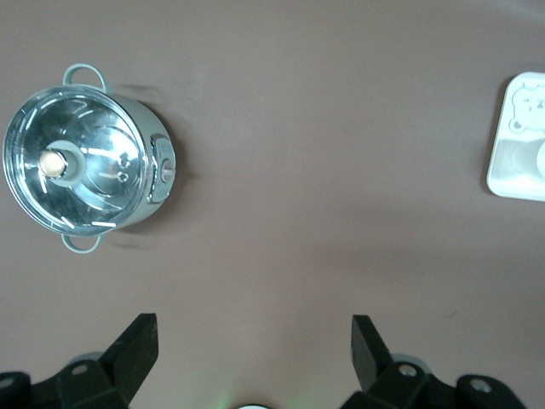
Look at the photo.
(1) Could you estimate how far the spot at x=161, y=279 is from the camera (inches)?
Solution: approximately 27.3 inches
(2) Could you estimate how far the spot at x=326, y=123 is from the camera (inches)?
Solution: approximately 24.6 inches
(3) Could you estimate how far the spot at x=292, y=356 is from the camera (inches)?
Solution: approximately 27.5 inches
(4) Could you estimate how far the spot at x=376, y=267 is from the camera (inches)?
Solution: approximately 25.9 inches
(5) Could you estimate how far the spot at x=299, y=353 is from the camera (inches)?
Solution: approximately 27.4 inches
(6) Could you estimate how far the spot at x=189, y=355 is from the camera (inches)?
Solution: approximately 28.1 inches
